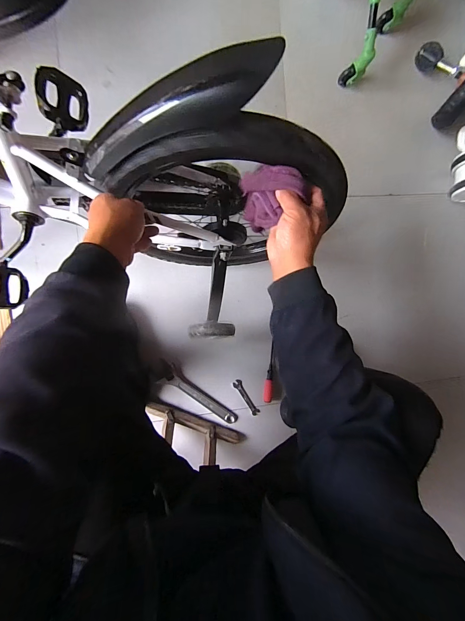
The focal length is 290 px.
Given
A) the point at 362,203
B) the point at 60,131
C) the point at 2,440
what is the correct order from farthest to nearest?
the point at 362,203 → the point at 60,131 → the point at 2,440

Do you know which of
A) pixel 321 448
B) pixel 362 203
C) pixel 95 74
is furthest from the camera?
pixel 362 203

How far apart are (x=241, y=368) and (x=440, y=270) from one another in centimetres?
71.8

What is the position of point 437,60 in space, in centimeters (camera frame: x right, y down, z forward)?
(58.3, -71.0, 82.4)

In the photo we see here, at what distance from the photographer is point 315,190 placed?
0.43 metres

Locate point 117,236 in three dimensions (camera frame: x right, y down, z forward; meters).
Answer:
(-0.134, -0.087, 0.339)

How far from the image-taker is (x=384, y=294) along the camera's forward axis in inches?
37.24

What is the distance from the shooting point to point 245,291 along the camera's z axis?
2.716 feet

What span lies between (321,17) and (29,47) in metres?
0.78

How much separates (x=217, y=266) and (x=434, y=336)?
834 millimetres

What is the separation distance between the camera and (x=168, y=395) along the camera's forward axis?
0.80 m

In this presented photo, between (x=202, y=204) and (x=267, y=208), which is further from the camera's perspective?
(x=202, y=204)

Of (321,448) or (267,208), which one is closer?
(321,448)

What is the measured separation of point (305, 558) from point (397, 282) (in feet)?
2.98

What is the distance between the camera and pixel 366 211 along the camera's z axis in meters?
0.89

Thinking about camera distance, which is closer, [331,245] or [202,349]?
[202,349]

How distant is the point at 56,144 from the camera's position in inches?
15.22

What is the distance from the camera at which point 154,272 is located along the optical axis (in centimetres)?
80.7

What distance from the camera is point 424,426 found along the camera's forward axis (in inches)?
15.59

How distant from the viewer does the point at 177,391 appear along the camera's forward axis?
0.80m

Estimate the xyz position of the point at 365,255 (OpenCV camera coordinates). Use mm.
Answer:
(427, -178, 934)

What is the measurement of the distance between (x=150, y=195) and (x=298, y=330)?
40.1 centimetres

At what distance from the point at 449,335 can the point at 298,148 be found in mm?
907
